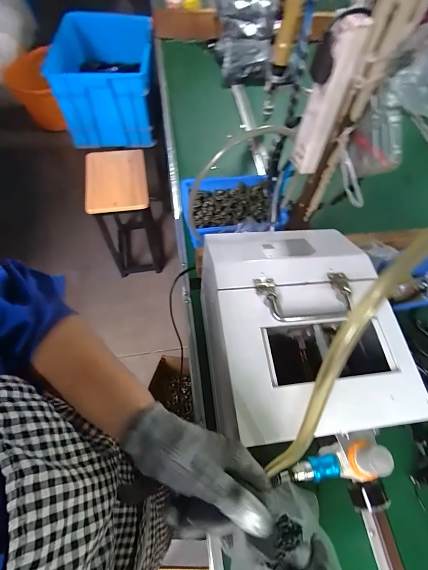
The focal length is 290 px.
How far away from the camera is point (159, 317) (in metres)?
1.541

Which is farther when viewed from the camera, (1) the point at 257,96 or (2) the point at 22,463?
(1) the point at 257,96

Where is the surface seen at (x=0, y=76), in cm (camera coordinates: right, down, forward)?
(-133.5, -129.2, 199.0)

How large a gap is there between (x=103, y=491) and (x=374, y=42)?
0.565 metres

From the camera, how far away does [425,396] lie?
324mm

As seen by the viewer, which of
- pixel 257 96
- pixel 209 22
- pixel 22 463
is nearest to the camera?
pixel 22 463

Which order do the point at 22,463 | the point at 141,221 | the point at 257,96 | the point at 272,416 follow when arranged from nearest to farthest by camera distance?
the point at 22,463 → the point at 272,416 → the point at 257,96 → the point at 141,221

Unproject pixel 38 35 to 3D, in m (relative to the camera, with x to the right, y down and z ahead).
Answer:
(-1.098, -1.548, 1.998)

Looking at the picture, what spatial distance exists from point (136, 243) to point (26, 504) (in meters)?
1.516

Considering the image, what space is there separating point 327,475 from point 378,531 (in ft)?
0.919

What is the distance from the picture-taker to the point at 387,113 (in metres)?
0.450

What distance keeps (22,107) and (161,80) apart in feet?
4.752

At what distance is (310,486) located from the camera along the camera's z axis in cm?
50.3

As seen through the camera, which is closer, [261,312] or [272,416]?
[272,416]

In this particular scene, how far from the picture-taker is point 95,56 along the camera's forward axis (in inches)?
57.16

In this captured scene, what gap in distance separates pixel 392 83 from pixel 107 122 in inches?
43.94

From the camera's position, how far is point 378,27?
370 mm

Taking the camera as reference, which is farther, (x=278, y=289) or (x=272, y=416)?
(x=278, y=289)

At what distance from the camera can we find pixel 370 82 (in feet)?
1.336

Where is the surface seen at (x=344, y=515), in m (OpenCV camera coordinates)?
(0.228, 0.404, 0.472)

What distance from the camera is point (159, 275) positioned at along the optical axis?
153.6cm

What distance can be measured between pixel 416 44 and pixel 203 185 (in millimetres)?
1148

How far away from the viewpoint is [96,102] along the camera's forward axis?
48.19 inches
